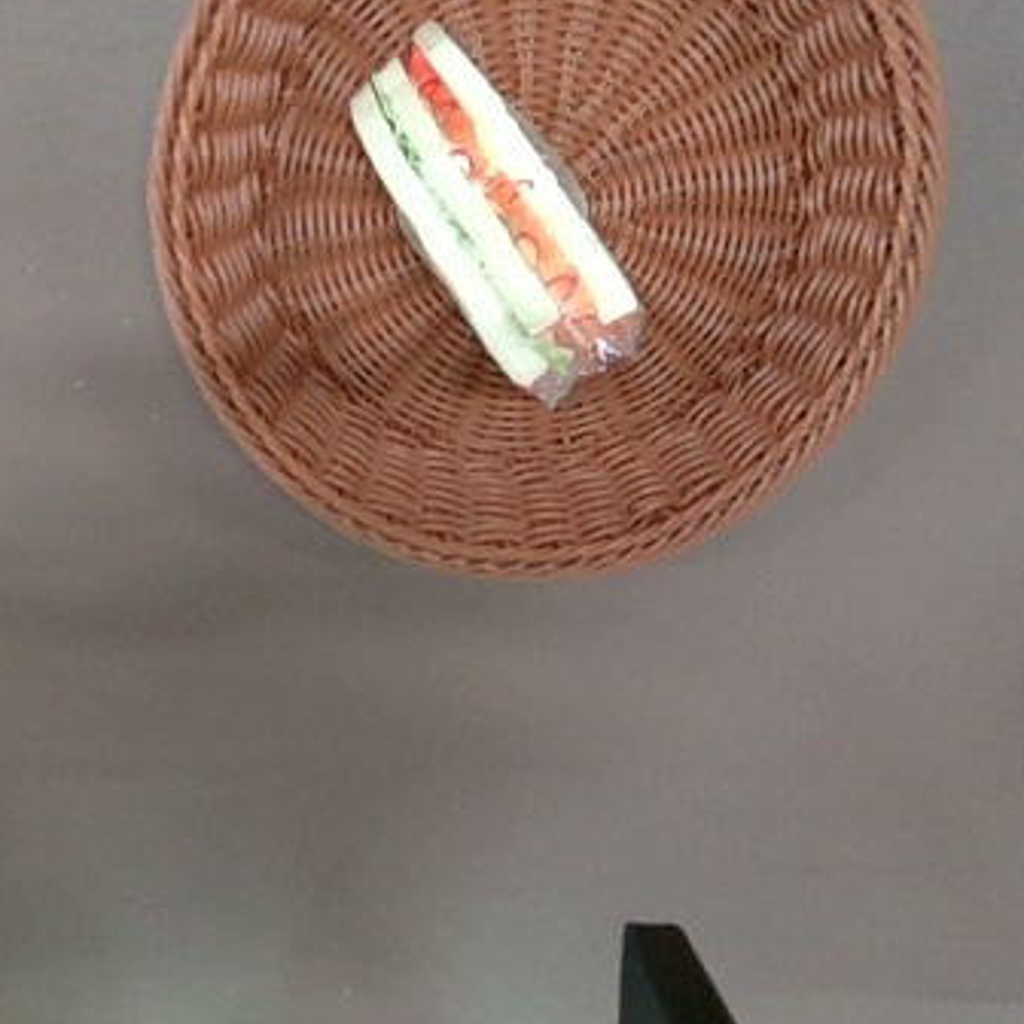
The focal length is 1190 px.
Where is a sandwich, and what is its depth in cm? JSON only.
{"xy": [489, 214], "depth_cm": 40.5}
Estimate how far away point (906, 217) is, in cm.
43.5
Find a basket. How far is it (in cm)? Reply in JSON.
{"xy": [300, 394], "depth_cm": 50.0}
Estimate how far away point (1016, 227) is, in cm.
49.3
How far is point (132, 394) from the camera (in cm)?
53.0
